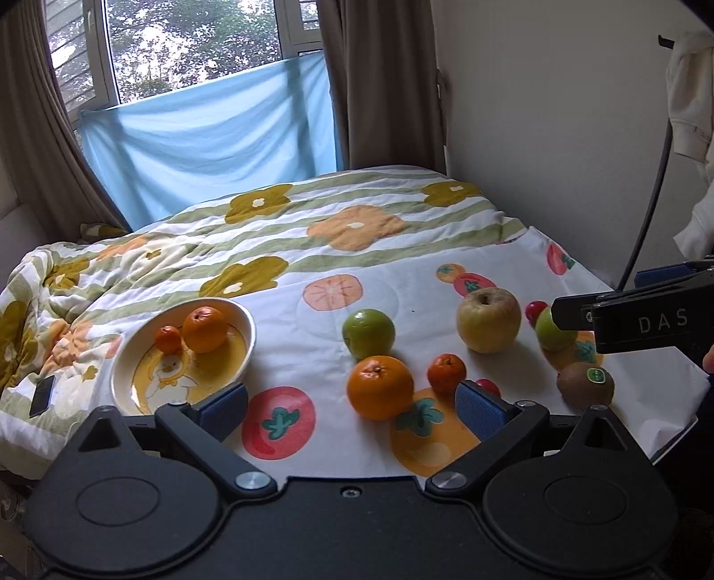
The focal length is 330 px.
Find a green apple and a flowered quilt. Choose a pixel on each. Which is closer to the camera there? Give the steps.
Green apple: pixel (368, 333), depth ≈ 33.0 cm
Flowered quilt: pixel (313, 223), depth ≈ 102.8 cm
Depths: 33.0 < 102.8
Closer to the camera: green apple
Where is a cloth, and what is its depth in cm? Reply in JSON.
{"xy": [513, 277], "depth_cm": 43.6}
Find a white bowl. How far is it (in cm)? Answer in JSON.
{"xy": [134, 357], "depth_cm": 36.5}
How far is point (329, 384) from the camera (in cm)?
33.6
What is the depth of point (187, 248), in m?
1.03
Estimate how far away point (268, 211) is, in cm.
114.2
